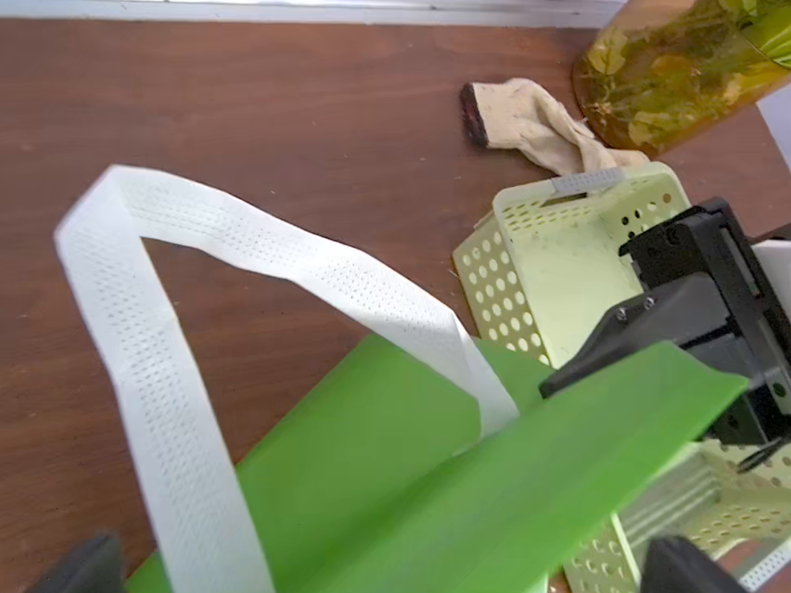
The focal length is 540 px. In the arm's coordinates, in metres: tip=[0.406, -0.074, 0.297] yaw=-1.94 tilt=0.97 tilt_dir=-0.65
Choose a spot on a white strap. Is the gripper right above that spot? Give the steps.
White strap: at (138, 190)
Spot straight below the gripper: (206, 520)
Gap right in the picture ~ -0.055 m
Gap up in the picture ~ 0.087 m
Picture right, in the arm's axes = (cos(yaw), sin(yaw)) = (cos(-1.94), sin(-1.94)) = (-0.361, -0.933)
Picture up, in the arm's axes = (-sin(yaw), cos(yaw)) = (0.933, -0.361)
Move = gap right * picture right + gap up * picture up = -0.055 * (-0.361, -0.933) + 0.087 * (0.933, -0.361) = (0.101, 0.020) m
Target = tip + move = (0.406, -0.074) + (0.101, 0.020) = (0.507, -0.054) m
Length of the move = sqrt(0.101**2 + 0.020**2) = 0.103 m
Lined up (within 0.02 m)? 0.103 >= 0.02, so no
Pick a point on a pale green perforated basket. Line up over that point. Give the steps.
Pale green perforated basket: at (545, 274)
Spot straight below the gripper: (206, 520)
Gap right in the picture ~ 0.277 m
Gap up in the picture ~ 0.189 m
Picture right, in the arm's axes = (cos(yaw), sin(yaw)) = (cos(-1.94), sin(-1.94)) = (-0.361, -0.933)
Picture up, in the arm's axes = (-sin(yaw), cos(yaw)) = (0.933, -0.361)
Move = gap right * picture right + gap up * picture up = 0.277 * (-0.361, -0.933) + 0.189 * (0.933, -0.361) = (0.076, -0.327) m
Target = tip + move = (0.406, -0.074) + (0.076, -0.327) = (0.482, -0.401) m
Length of the move = sqrt(0.076**2 + (-0.327)**2) = 0.336 m
Already lined up (within 0.02 m)? 0.336 >= 0.02, so no
